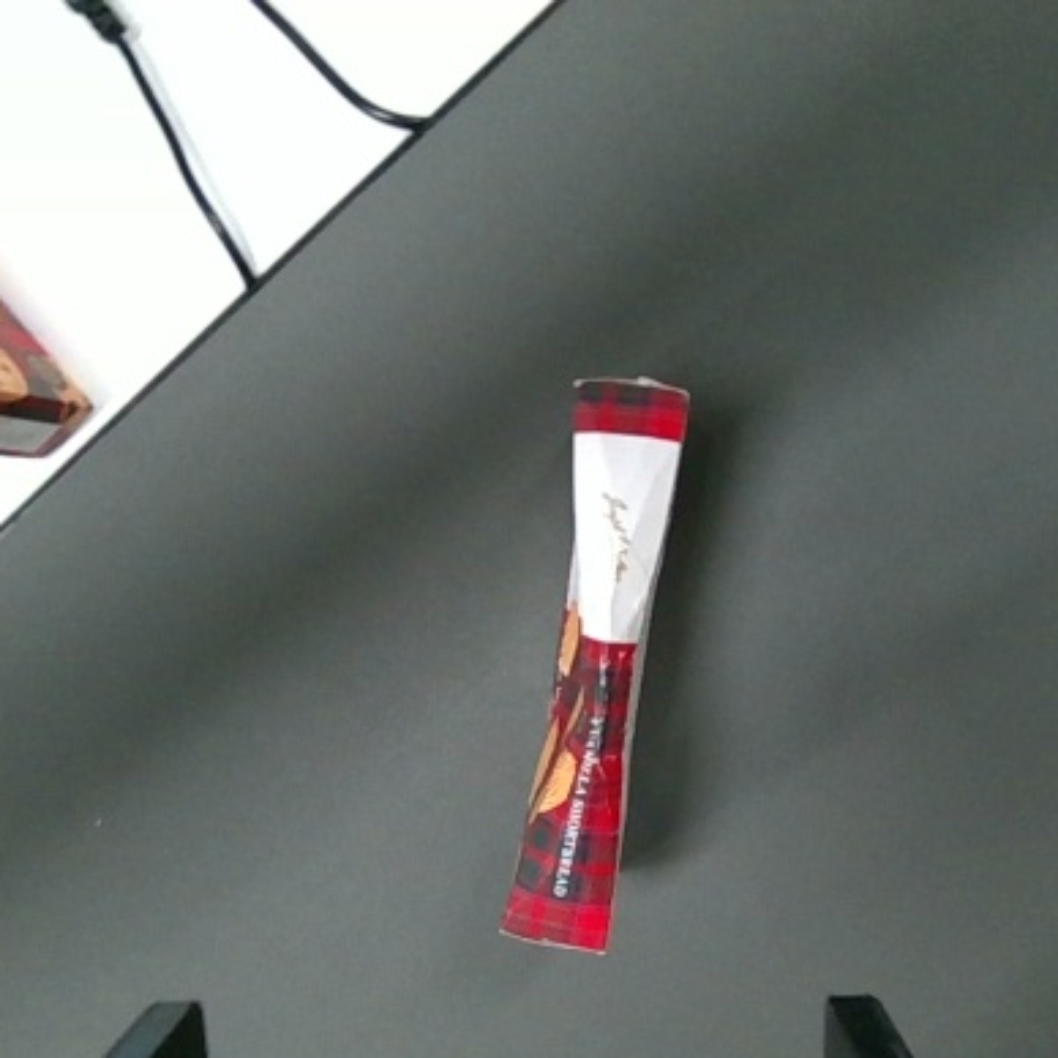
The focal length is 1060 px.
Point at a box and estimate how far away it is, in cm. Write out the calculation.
Location: (598, 669)
Endpoints: (555, 945), (635, 381)
Apparent span = √((635 − 555)² + (945 − 381)²) = 570 px
Physical span ≈ 21.0 cm
Distance = focal length × physical span ÷ apparent span = 1060 × 21.0 ÷ 570 = 39.1 cm
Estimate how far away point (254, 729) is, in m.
0.51
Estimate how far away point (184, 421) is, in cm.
49.7
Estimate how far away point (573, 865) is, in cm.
39.1
